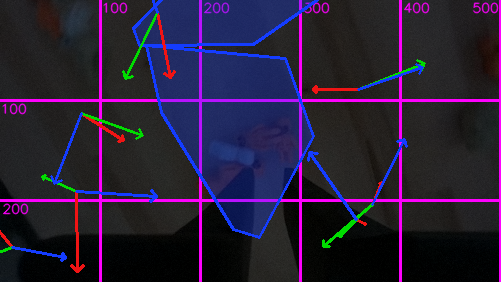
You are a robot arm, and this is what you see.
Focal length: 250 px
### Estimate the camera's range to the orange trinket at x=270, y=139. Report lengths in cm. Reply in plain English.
Relative to the camera, the orange trinket at x=270, y=139 sits at a depth of 18.2 centimetres.

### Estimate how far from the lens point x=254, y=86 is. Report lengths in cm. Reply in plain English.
The image puts point x=254, y=86 at a depth of 18.7 centimetres.

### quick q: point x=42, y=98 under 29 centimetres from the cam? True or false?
true

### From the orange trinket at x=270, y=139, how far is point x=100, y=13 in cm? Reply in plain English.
Going straight from the orange trinket at x=270, y=139 to point x=100, y=13 covers 15.6 centimetres.

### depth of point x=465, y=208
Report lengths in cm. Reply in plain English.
Relative to the camera, point x=465, y=208 sits at a depth of 19.4 centimetres.

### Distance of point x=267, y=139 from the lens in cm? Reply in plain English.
In this image, the depth of point x=267, y=139 is roughly 18.3 centimetres.

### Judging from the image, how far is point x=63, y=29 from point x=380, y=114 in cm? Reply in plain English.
The straight-line distance between point x=63, y=29 and point x=380, y=114 is 23.5 centimetres.

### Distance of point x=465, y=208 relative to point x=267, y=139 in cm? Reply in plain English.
As the crow flies, point x=267, y=139 to point x=465, y=208 is 16.2 centimetres.

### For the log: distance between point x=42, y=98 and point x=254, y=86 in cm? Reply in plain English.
The Euclidean distance from point x=42, y=98 to point x=254, y=86 measures 17.6 centimetres.

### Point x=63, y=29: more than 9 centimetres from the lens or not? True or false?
true

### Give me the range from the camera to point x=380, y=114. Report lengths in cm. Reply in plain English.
Point x=380, y=114 has a depth from the camera of 18.3 centimetres.

